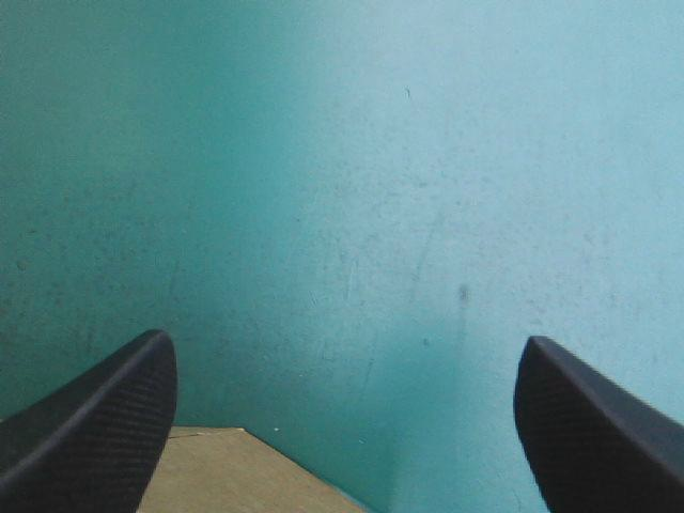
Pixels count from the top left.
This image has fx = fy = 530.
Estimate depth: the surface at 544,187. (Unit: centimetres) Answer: Approximately 33.5 centimetres.
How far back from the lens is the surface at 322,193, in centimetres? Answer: The surface at 322,193 sits about 35.6 centimetres away.
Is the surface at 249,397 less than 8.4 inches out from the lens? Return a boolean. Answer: False
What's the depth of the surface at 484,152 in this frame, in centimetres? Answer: Around 34.6 centimetres.
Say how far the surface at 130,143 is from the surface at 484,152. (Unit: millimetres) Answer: About 250 millimetres apart.
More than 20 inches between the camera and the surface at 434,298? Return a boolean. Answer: False
